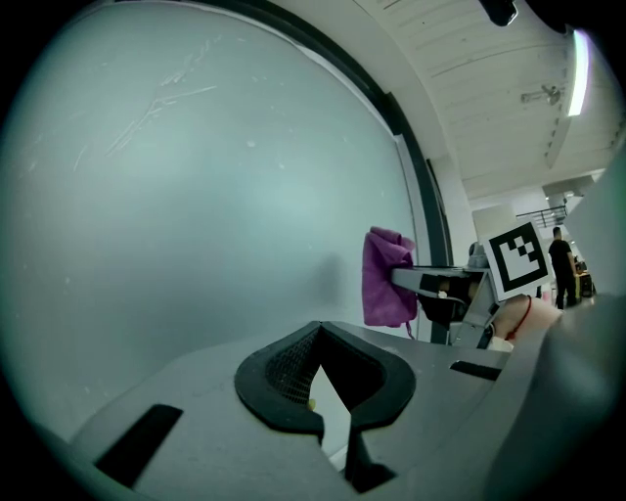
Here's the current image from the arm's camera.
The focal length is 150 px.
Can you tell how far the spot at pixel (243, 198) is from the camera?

0.148 m

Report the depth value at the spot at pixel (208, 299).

0.116 m

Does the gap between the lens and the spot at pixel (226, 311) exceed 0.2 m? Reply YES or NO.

NO

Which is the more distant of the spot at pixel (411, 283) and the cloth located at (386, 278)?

the cloth located at (386, 278)

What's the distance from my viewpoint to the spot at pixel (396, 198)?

0.470 m

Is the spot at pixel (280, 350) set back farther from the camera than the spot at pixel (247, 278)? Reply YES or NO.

NO

